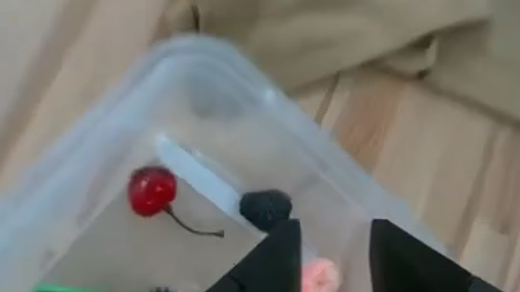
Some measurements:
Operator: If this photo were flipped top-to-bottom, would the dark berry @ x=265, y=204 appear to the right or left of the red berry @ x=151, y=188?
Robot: Right.
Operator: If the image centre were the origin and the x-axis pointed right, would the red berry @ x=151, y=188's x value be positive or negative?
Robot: Negative.
